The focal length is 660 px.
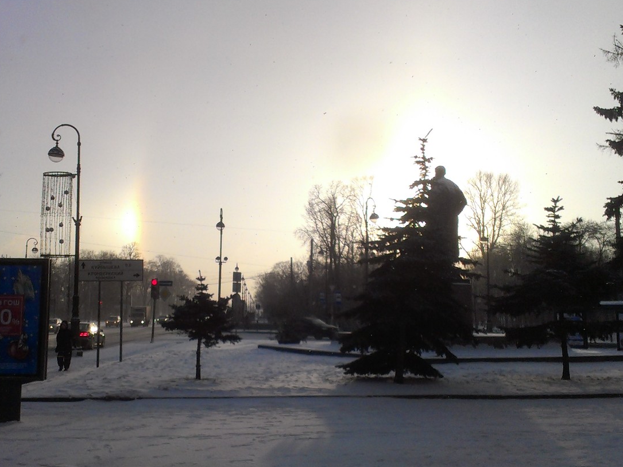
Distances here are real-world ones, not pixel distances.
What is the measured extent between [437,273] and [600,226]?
67628 millimetres

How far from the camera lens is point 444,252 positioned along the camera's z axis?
720 inches

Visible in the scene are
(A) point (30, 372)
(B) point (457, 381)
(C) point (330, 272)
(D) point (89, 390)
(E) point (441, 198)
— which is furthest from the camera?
(C) point (330, 272)

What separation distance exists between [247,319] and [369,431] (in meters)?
51.1

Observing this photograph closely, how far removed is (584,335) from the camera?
65.8ft

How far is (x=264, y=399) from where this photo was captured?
1491 centimetres

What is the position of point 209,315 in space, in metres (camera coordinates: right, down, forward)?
(-2.83, 2.27, 18.29)

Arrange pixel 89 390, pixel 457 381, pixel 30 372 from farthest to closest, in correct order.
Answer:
1. pixel 457 381
2. pixel 89 390
3. pixel 30 372

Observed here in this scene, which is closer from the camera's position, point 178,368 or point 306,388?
point 306,388

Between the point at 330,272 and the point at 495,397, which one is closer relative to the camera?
the point at 495,397

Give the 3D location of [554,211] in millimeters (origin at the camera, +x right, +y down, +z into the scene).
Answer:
(7332, -654, 20609)

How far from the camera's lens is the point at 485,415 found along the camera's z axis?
13.0m

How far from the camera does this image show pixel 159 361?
24020 millimetres

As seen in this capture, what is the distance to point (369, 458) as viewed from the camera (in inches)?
344

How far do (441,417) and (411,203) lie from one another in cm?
740

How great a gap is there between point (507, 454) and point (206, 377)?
1131 centimetres

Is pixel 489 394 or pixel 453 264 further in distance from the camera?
pixel 453 264

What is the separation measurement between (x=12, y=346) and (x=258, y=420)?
14.5 ft

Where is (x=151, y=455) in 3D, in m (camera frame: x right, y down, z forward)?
(-2.11, 2.94, 8.64)

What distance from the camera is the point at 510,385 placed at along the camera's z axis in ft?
59.6

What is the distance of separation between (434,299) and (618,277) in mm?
10732

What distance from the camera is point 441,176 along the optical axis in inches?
1385

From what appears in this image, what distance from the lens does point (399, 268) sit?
59.6 ft
